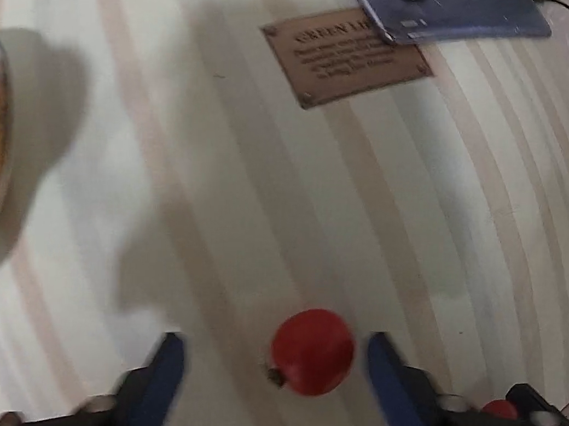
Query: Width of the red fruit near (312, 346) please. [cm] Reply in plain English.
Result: Width-wise, the red fruit near (312, 346) comes in at 3.0 cm.
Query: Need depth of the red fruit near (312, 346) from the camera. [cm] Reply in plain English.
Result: The distance from the camera to the red fruit near (312, 346) is 11.2 cm.
